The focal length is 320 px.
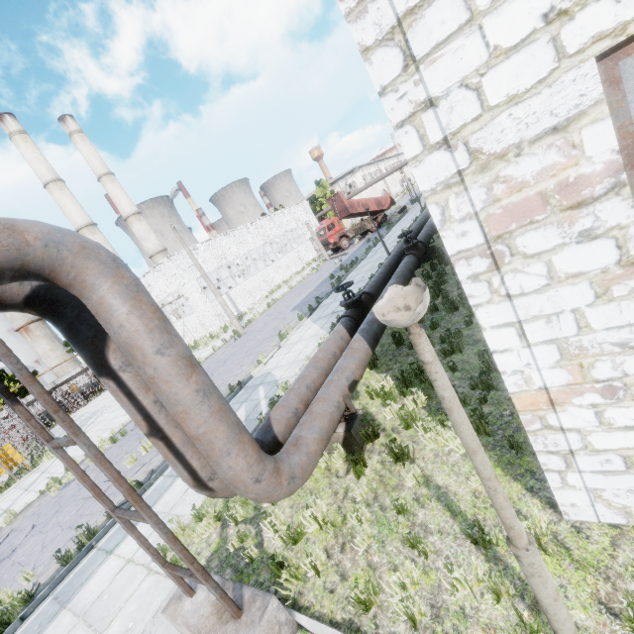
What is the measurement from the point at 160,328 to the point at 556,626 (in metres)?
4.30

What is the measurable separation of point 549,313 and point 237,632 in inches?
176

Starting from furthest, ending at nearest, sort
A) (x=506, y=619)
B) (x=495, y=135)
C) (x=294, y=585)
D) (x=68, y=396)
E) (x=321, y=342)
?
1. (x=68, y=396)
2. (x=321, y=342)
3. (x=294, y=585)
4. (x=506, y=619)
5. (x=495, y=135)

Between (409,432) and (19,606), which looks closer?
(409,432)

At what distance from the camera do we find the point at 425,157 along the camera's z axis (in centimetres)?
233

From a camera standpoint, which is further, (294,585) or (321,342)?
(321,342)

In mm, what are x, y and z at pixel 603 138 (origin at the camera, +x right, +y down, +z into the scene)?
(1717, -1071, 1898)

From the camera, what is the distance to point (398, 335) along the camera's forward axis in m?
8.66

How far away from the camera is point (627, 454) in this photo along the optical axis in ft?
8.97

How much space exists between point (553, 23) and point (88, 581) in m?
10.5

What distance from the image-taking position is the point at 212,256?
3069 centimetres

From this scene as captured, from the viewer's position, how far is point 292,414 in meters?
6.11

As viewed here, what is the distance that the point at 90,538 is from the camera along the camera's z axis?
7973mm

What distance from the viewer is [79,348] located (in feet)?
12.9

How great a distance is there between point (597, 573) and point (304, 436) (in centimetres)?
345

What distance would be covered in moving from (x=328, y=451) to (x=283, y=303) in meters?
19.5

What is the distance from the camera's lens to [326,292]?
20.2 m

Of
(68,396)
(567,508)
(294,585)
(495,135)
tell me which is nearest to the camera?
(495,135)

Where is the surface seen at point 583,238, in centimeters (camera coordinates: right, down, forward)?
(182, -54, 216)

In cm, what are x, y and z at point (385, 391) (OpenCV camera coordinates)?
(143, 156, 661)

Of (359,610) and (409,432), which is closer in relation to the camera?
(359,610)

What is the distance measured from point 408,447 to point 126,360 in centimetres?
427

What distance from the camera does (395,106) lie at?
7.43 feet
